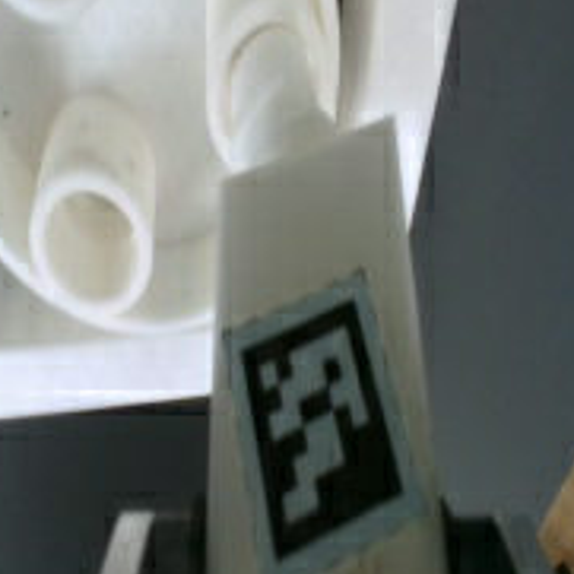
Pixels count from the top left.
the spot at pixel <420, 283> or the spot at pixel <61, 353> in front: spot at pixel <61, 353>
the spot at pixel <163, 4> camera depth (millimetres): 135
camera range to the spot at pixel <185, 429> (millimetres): 236
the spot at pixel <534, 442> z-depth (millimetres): 286
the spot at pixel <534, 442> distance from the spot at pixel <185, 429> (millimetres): 195
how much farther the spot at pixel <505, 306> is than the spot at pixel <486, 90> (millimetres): 54
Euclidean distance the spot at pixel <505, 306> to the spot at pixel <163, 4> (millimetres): 169
